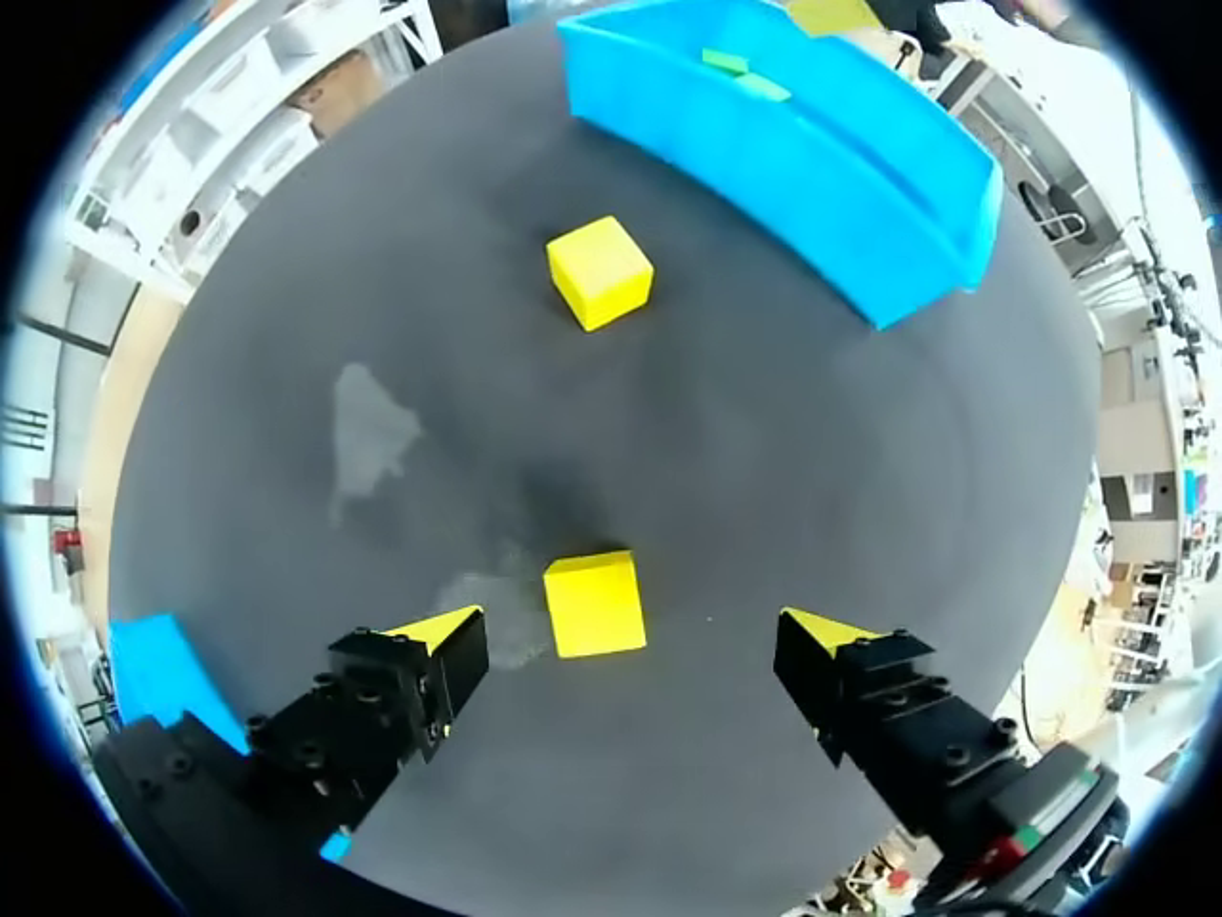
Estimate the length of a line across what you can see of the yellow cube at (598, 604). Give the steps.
True size ~ 3.0 cm
Edges: (548, 611), (641, 599)
Size in the image = sqrt((641 - 548)**2 + (611 - 599)**2) = 94 px
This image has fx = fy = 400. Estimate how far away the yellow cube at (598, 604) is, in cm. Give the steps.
Depth = focal length * true size / size in the image = 400 * 3.0 / 94 = 12.8 cm
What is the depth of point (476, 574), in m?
0.15
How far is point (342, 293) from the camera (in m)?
0.16
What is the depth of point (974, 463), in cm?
17.3
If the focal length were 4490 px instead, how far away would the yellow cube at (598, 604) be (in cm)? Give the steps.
Depth = focal length * true size / size in the image = 4490 * 3.0 / 94 = 143.3 cm
